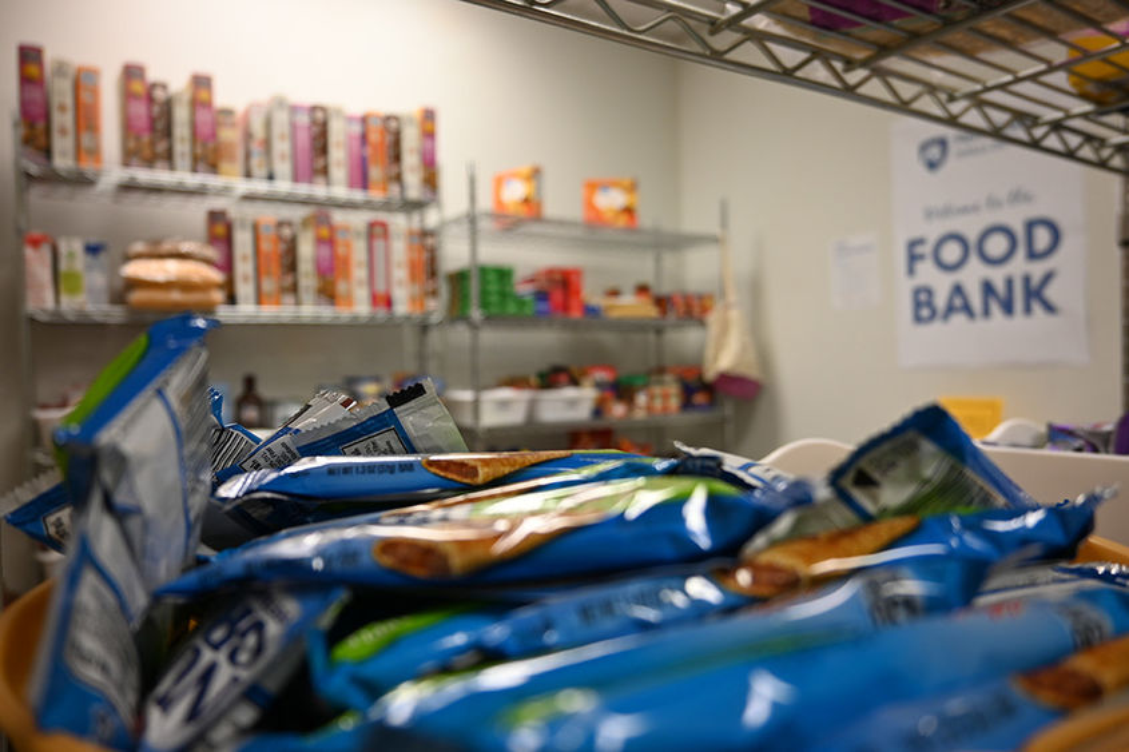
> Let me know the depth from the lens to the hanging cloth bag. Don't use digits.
Three hundred fifty-four centimetres.
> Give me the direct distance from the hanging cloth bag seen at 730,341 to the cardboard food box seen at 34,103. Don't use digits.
Two hundred six centimetres.
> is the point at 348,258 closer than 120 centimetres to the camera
No.
